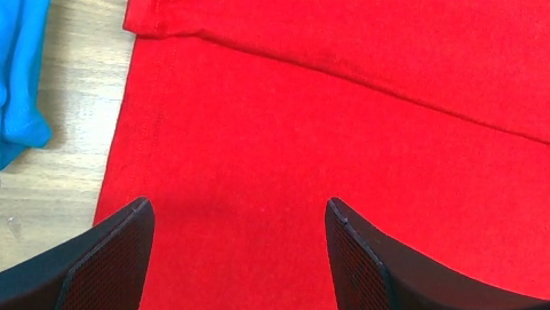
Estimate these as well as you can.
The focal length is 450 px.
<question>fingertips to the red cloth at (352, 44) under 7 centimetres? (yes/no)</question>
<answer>No.</answer>
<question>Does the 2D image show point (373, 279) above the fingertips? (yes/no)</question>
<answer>No.</answer>
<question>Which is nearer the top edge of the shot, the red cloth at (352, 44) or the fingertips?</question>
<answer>The red cloth at (352, 44).</answer>
